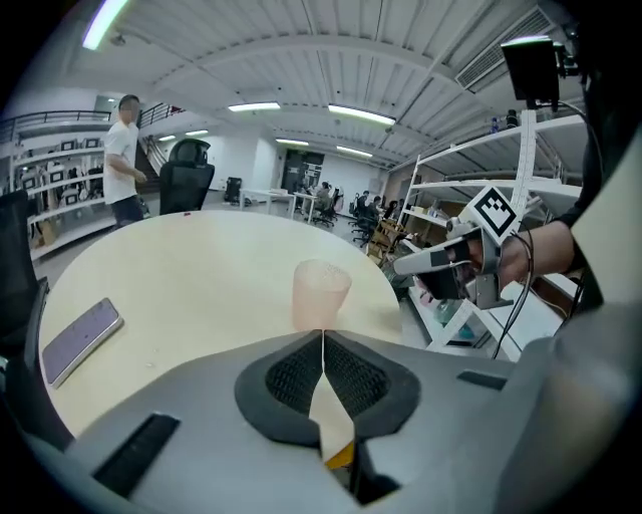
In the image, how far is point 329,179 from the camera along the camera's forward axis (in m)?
5.176

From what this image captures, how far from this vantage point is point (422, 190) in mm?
2115

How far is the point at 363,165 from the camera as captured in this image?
490.9 cm

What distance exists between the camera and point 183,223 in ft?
1.641

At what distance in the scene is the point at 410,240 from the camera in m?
2.061

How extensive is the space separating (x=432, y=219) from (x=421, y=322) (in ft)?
3.924

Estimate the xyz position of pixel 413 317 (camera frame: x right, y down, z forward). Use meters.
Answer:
(1.035, 0.677, 1.505)

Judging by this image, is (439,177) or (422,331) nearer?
(422,331)

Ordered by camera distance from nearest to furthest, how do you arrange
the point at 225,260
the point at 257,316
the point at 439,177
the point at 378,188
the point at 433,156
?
the point at 257,316, the point at 225,260, the point at 433,156, the point at 439,177, the point at 378,188

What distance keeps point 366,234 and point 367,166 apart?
3.108 metres

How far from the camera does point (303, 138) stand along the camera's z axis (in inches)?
176.36

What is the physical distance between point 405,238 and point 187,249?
2527 mm

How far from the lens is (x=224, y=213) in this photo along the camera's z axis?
2.440 feet

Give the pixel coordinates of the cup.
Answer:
(320, 292)

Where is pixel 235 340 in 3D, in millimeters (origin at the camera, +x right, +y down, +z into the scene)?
(-129, 122, 189)

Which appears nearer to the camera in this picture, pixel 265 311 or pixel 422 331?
pixel 265 311

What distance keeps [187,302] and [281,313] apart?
0.177 m

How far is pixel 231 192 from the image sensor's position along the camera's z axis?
14.929 ft
